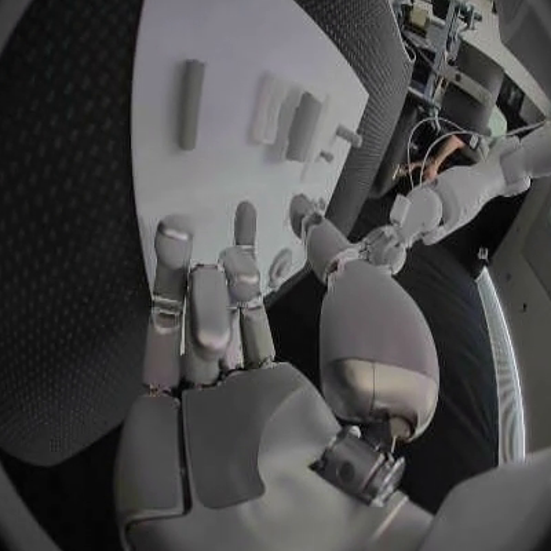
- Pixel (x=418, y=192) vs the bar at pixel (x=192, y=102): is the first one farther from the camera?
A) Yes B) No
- A
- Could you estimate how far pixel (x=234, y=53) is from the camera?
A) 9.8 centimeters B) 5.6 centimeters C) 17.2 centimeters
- A
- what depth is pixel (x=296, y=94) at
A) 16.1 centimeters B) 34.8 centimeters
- A
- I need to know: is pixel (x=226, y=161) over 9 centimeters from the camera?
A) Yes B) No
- A
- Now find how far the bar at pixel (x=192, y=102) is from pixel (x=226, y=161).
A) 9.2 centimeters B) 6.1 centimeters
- B
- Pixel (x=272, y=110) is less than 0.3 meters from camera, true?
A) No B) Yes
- B
